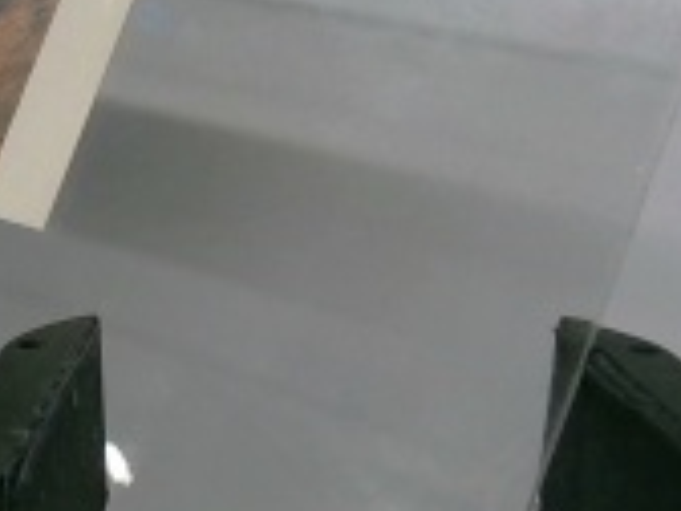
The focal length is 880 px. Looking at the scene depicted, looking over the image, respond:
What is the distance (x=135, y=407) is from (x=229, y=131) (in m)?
0.09

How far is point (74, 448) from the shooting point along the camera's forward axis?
86 mm

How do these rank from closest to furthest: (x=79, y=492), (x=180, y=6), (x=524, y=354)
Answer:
(x=79, y=492)
(x=524, y=354)
(x=180, y=6)

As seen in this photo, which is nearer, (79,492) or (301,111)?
(79,492)

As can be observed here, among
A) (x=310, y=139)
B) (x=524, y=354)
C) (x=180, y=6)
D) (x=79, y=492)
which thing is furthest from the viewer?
(x=180, y=6)

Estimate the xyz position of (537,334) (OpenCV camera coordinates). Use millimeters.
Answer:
(40, 17, 189)

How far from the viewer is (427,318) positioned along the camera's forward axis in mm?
194

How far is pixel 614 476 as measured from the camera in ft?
0.29

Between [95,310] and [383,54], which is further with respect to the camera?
[383,54]

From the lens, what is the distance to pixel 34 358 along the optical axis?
0.09 metres

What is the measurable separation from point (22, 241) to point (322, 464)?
0.10 meters

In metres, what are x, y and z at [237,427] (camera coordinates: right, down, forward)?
(-0.022, 0.036, 0.180)

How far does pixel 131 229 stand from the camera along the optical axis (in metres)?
0.22

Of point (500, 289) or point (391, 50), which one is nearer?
point (500, 289)

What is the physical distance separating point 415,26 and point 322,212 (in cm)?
7.6

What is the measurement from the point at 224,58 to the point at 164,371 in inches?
4.40

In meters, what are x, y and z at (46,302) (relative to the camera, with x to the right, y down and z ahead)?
(-0.072, 0.011, 0.208)

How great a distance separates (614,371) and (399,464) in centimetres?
8.4

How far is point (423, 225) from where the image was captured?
0.21m

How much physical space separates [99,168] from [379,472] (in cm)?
12.0

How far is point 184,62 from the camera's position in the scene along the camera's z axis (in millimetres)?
266

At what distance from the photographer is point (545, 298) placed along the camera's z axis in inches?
7.66

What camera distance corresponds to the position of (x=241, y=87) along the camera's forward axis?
0.26 m
